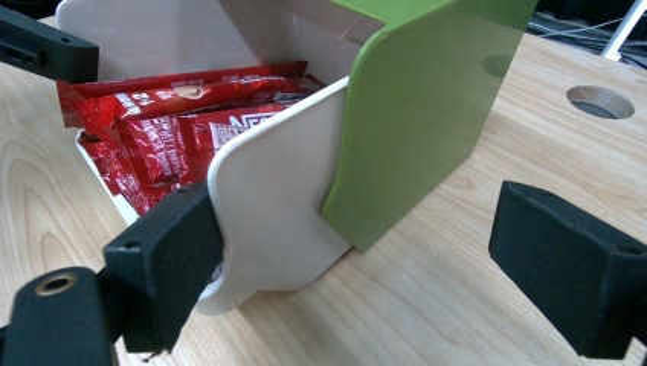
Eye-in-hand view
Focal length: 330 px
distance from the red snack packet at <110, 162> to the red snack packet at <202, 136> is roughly 5.3 centimeters
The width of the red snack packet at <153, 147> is 2.6 centimeters.
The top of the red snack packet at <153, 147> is 7.6 centimeters above the table.
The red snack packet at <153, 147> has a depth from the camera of 14.9 centimeters.
